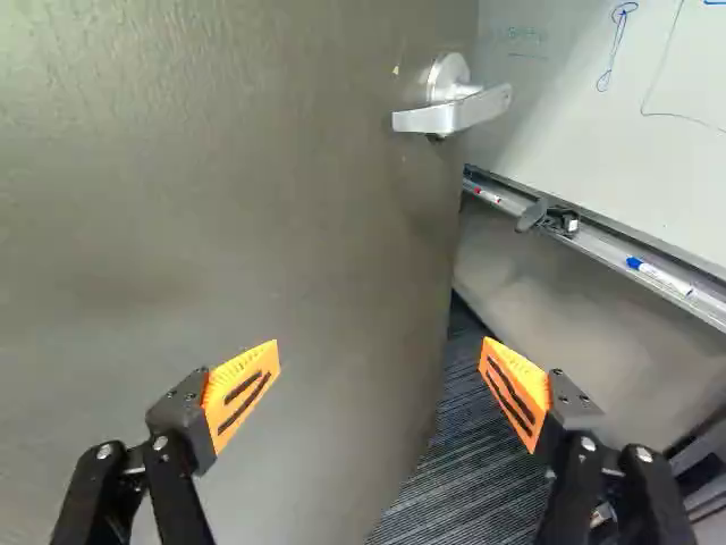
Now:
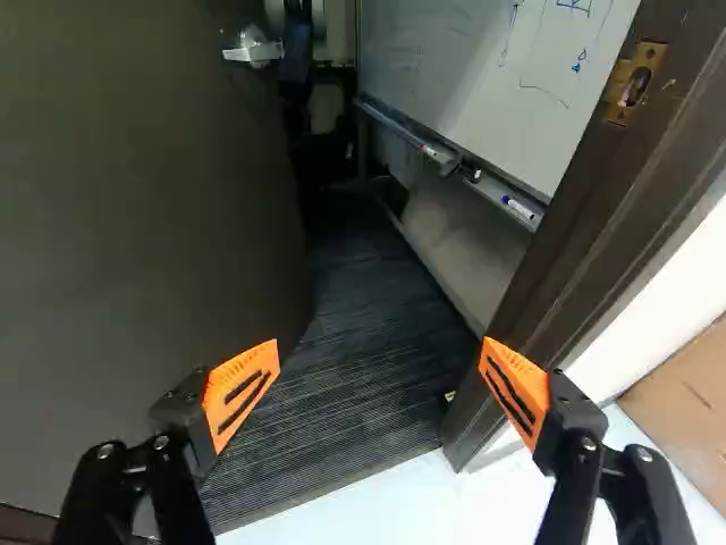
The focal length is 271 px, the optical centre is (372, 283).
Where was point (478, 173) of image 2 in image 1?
[573, 224]
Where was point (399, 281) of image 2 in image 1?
[455, 342]
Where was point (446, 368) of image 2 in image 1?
[542, 473]
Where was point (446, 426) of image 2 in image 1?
out of view
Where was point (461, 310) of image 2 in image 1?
hidden
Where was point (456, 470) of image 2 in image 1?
out of view
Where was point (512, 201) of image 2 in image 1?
[646, 266]
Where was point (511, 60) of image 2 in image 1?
[621, 82]
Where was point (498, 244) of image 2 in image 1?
[598, 307]
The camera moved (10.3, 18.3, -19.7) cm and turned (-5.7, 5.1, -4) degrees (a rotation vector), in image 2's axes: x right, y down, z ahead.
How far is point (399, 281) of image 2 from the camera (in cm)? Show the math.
In image 1: (455, 342)
Lens distortion: small
With the camera's turn undone = (455, 342) rotated by (5.7, -5.1, 4) degrees = (425, 318)
Parallax in y = 318 - 281 = 37 px
Pixels from centre = 318 - 283 = 35 px
Depth = (focal length * move down - pixels from centre * move ahead) / parallax = (271 * 18.3 - 35 * (-19.7)) / 37 = (4959.3 - (-689.5)) / 37 = 5648.8 / 37 = 152.7 cm
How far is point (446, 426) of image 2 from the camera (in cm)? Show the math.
In image 1: out of view, so can't triangulate
Estimated depth ~ 84.9 cm
